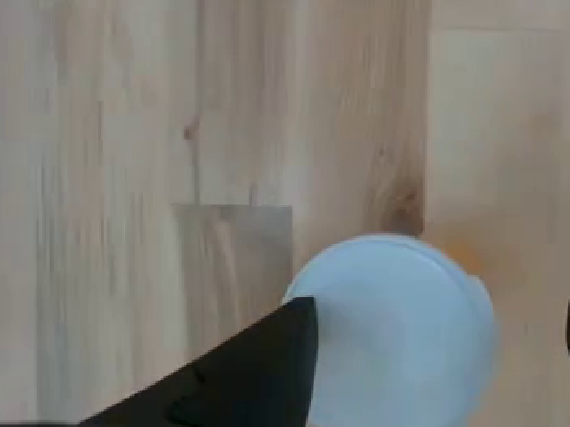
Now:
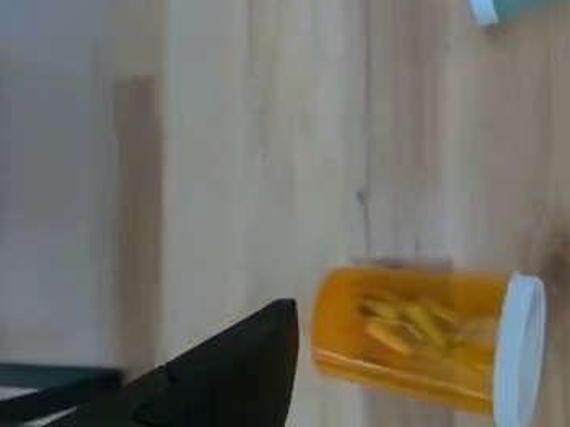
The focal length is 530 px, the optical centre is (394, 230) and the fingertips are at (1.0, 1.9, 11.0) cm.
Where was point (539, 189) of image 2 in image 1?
[388, 135]
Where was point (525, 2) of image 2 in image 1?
out of view
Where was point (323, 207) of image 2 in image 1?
[140, 145]
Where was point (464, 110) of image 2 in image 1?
[312, 43]
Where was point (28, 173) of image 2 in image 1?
out of view
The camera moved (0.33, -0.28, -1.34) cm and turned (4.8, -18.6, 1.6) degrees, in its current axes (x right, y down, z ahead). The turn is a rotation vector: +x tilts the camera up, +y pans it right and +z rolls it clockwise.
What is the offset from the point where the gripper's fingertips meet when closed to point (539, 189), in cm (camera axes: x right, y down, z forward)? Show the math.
In image 1: (388, 135)
Lens distortion: small, but the point shifts too little to triangulate reliably
Estimated depth: about 18.3 cm
Right of the camera = (x - centre x) * depth / focal length = (539 - 394) * 18.3 / 530 = 5.0 cm
Down from the camera = (y - centre y) * depth / focal length = (189 - 230) * 18.3 / 530 = -1.4 cm
From the fingertips = (right, down, depth) - fingertips = (5.0, -1.4, 18.3) - (1.0, 1.9, 11.0) = (4.0, -3.3, 7.3) cm
If I closed now, would that point be between the fingertips? no
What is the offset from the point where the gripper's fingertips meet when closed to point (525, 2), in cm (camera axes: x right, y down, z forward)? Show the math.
In image 1: out of view, so can't triangulate
Estimated depth: about 17.6 cm
Right of the camera = (x - centre x) * depth / focal length = (525 - 394) * 17.6 / 530 = 4.4 cm
Down from the camera = (y - centre y) * depth / focal length = (2 - 230) * 17.6 / 530 = -7.6 cm
From the fingertips = (right, down, depth) - fingertips = (4.4, -7.6, 17.6) - (1.0, 1.9, 11.0) = (3.4, -9.5, 6.6) cm
If I closed now, would that point be between the fingertips? no
